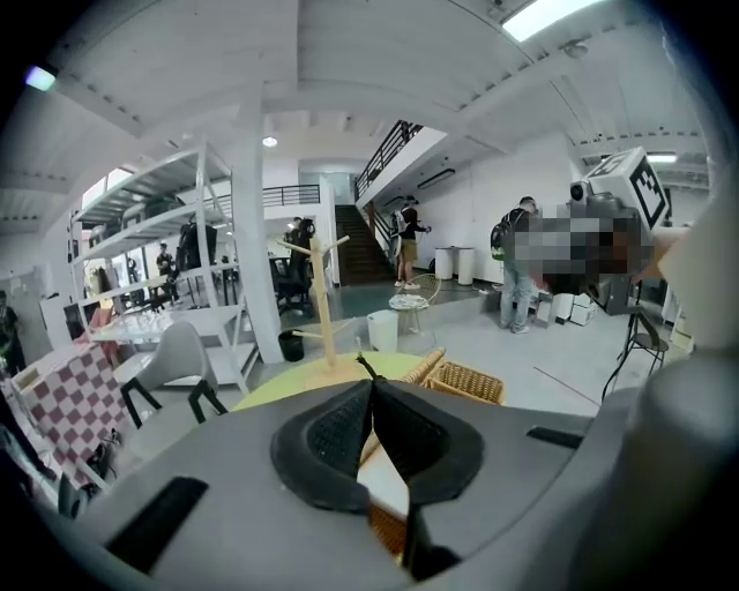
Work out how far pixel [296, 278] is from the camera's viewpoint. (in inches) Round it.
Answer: The camera is 72in from pixel [296, 278].
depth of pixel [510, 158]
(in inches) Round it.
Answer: Around 78in.
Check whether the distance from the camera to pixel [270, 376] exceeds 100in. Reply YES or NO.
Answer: NO
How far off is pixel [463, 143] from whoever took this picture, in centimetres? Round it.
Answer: That's 220cm.
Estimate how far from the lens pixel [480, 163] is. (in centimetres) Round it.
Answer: Pixel [480, 163] sits about 254cm away.
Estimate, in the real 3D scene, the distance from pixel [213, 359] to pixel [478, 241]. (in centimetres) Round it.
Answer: ~447cm
